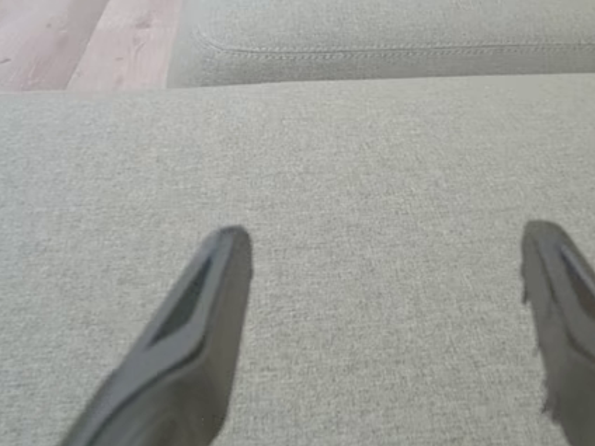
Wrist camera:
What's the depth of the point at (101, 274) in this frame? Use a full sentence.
From where the picture was taken, the point at (101, 274) is about 306 mm away.
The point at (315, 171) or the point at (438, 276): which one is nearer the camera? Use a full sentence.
Of the point at (315, 171) and the point at (438, 276), nearest the camera position is the point at (438, 276).
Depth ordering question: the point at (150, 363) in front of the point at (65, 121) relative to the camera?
Yep
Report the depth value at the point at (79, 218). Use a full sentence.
The distance between the lens and the point at (79, 218) is 340 mm.
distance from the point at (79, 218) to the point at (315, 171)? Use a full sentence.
The estimated distance from the point at (315, 171) to the point at (79, 218) is 117 mm.
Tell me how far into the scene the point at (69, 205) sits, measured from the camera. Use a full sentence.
In this image, the depth of the point at (69, 205) is roughly 351 mm.
